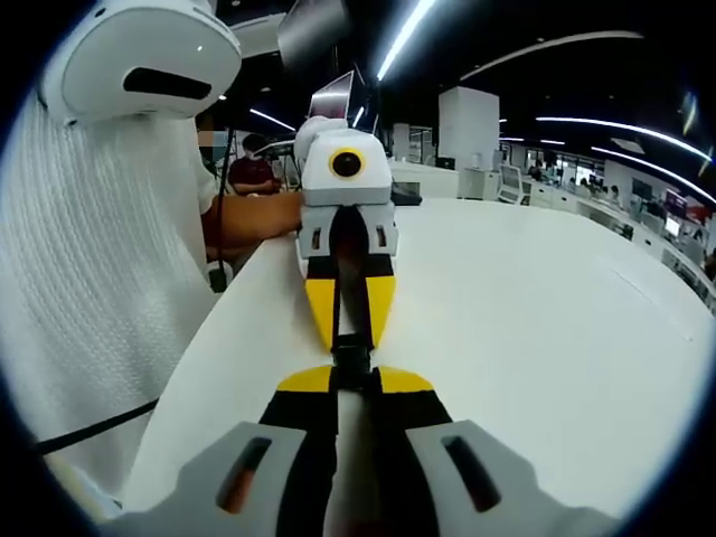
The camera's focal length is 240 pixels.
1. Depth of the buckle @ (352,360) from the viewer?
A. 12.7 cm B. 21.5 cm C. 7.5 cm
A
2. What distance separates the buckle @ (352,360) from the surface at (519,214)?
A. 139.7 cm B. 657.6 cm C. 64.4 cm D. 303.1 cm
C
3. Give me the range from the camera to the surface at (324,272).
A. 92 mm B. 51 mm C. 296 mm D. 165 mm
D
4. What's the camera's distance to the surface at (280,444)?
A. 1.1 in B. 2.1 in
B
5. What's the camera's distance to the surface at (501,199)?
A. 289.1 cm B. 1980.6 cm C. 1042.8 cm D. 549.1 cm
A
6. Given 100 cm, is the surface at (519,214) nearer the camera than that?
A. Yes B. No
A
